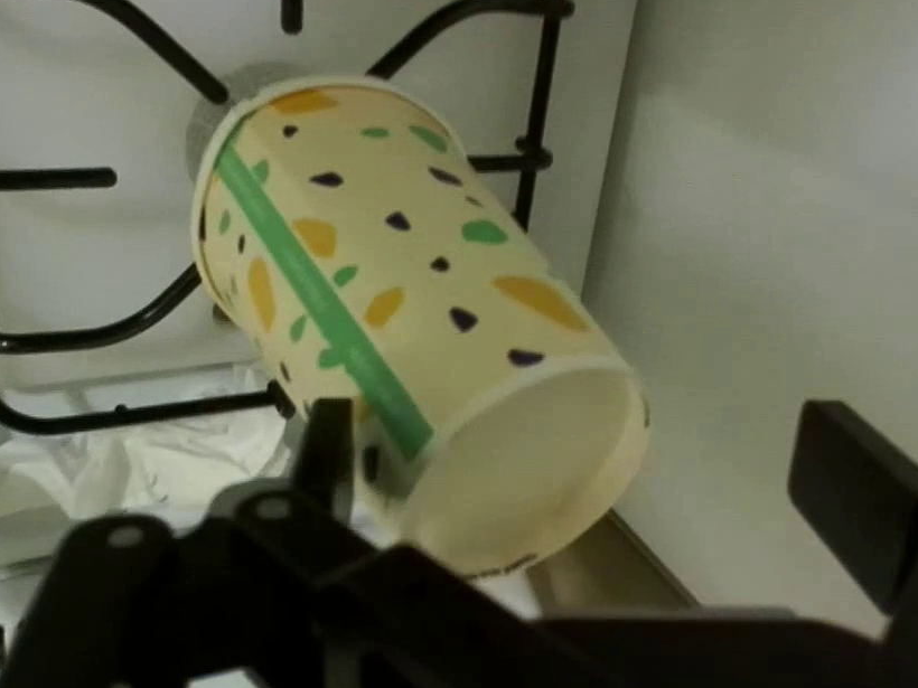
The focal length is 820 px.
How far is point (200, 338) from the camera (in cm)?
35.6
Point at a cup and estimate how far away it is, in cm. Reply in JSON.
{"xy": [372, 265], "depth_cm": 17.4}
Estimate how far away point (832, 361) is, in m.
0.31
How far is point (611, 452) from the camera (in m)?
0.19
